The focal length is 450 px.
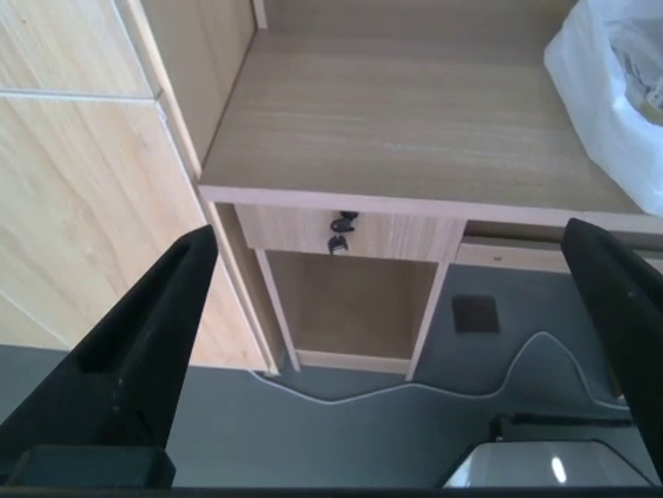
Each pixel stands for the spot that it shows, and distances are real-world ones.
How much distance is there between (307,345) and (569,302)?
0.71 meters

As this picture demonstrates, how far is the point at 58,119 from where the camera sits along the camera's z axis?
0.47 meters

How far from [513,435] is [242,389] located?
623mm

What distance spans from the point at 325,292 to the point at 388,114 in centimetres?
58.1

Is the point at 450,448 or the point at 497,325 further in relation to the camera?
the point at 497,325

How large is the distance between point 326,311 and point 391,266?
198 mm

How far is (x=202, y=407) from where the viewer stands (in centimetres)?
106.6

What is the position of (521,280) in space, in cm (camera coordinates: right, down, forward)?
(51.5, 8.6, 123.6)

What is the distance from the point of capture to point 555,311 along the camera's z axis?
3.854 feet

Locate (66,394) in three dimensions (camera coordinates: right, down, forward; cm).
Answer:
(-4.6, 2.5, 8.0)

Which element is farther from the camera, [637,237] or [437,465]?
[437,465]

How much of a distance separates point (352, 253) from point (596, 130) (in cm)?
31.7

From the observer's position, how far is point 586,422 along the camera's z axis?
3.311ft

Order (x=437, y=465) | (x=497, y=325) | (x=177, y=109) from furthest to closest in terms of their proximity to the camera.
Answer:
(x=497, y=325), (x=437, y=465), (x=177, y=109)

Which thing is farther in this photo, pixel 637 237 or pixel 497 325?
pixel 497 325

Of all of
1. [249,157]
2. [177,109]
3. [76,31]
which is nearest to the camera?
[76,31]

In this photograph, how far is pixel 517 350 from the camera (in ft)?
3.66

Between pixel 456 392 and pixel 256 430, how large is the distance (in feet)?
1.53

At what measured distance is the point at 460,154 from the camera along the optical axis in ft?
1.77

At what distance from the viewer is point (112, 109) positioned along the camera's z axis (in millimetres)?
451

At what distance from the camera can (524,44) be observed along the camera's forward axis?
668 millimetres

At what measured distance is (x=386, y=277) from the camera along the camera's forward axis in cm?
110.7

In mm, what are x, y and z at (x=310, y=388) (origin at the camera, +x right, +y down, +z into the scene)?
(-51, 329, 1081)
